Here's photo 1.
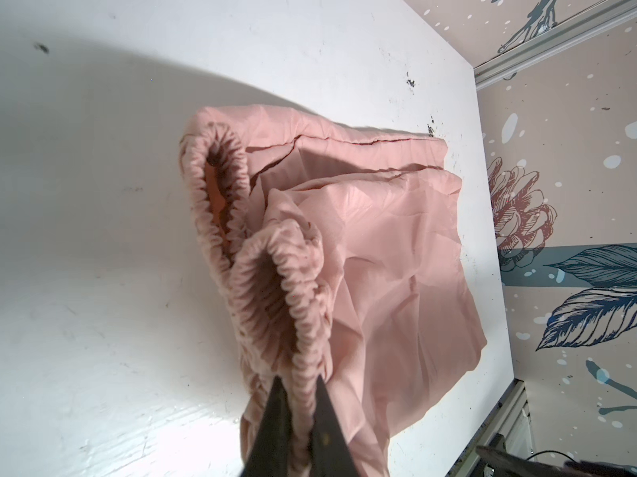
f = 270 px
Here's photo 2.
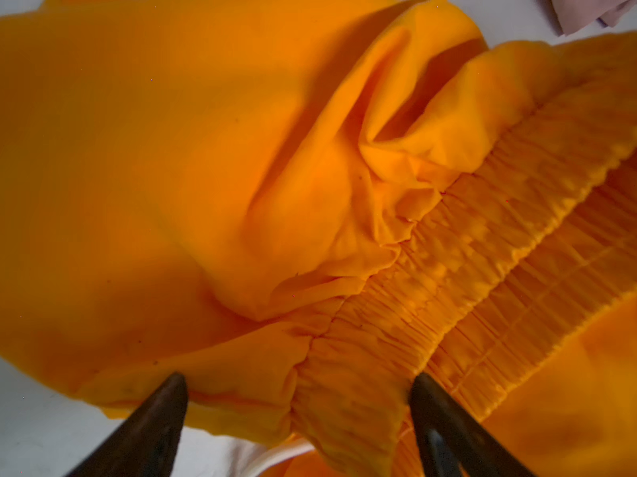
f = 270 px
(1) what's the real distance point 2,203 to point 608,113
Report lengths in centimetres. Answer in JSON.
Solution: {"answer_cm": 21.7}
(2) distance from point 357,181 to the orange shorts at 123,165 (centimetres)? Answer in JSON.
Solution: {"answer_cm": 9.7}
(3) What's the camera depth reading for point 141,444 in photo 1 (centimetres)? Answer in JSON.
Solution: {"answer_cm": 15.9}
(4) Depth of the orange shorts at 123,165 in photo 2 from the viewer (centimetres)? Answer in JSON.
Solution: {"answer_cm": 9.7}
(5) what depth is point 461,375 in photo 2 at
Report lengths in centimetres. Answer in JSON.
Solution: {"answer_cm": 11.3}
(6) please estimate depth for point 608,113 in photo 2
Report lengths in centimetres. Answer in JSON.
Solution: {"answer_cm": 9.8}
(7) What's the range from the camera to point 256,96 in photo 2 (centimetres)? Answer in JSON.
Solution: {"answer_cm": 11.1}
